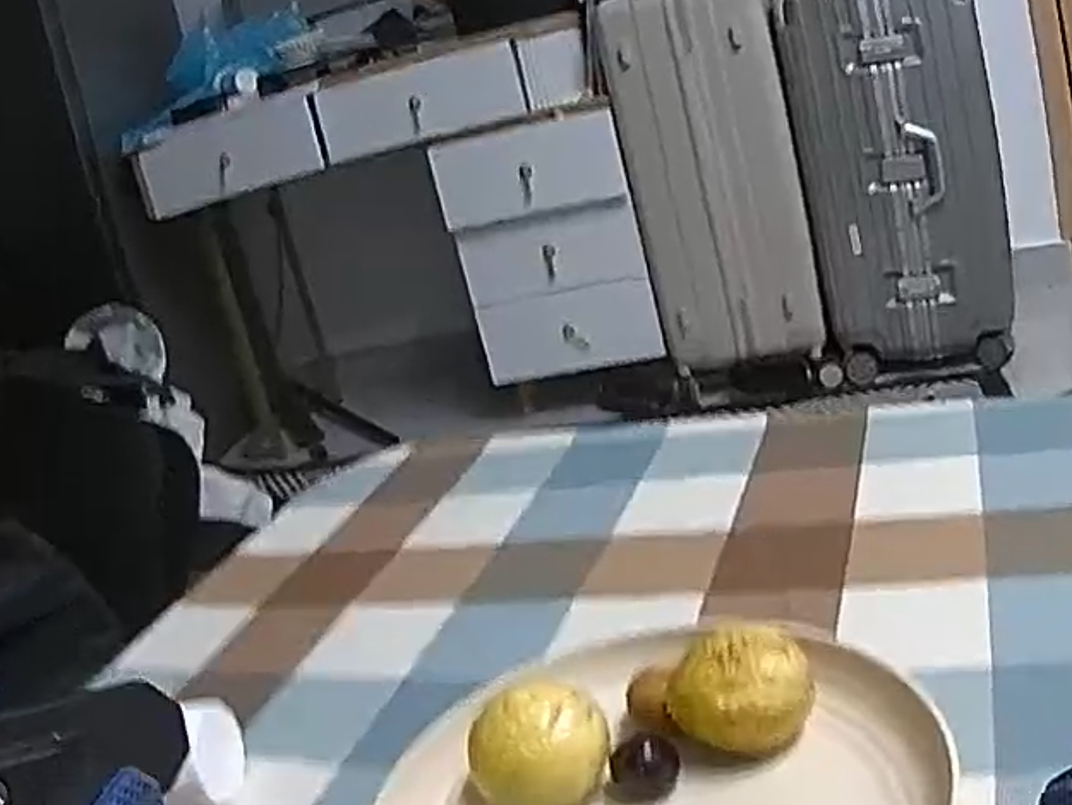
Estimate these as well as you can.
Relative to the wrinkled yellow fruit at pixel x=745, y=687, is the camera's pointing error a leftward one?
Yes.
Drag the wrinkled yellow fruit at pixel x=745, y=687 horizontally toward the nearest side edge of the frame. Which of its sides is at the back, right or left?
Left.
